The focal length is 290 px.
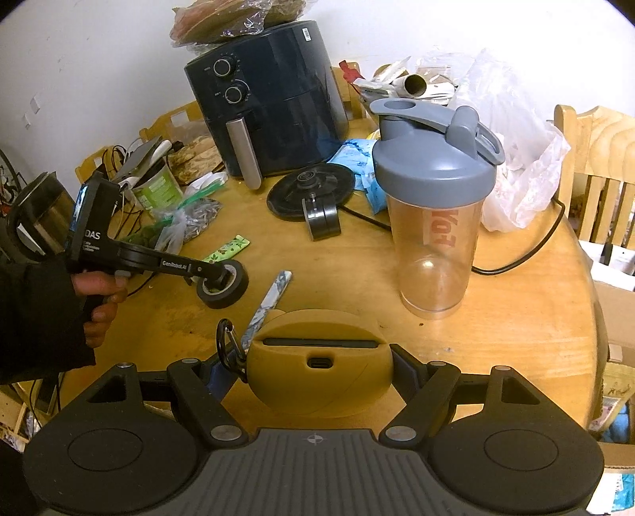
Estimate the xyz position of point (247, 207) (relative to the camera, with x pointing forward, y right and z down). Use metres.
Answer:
(0.514, -0.117, -0.125)

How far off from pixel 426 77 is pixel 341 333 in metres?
0.599

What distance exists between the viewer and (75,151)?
1.044 metres

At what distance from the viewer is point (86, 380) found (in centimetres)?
35.6

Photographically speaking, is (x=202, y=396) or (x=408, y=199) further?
(x=408, y=199)

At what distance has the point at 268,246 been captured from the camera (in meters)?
0.427

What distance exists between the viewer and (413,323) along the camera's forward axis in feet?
0.954

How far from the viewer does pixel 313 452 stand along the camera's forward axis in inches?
2.07

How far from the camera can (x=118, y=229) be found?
2.167 feet

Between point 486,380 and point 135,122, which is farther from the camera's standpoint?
point 135,122

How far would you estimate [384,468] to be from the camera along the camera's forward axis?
0.154 ft

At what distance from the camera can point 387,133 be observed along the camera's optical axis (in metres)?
0.181

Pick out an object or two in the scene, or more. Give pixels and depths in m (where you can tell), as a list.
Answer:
- black carabiner (227, 345)
- yellow ear-shaped case (318, 387): 0.101 m
- shaker bottle (435, 222): 0.190 m
- tape roll (234, 291): 0.367 m
- air fryer (270, 106): 0.446 m

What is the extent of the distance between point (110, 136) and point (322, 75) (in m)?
1.053

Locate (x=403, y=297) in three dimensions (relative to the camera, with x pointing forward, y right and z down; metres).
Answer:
(0.300, 0.093, 0.020)

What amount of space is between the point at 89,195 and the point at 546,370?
465mm

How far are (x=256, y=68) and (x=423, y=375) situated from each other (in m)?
0.494

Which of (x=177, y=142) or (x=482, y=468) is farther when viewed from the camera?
(x=177, y=142)
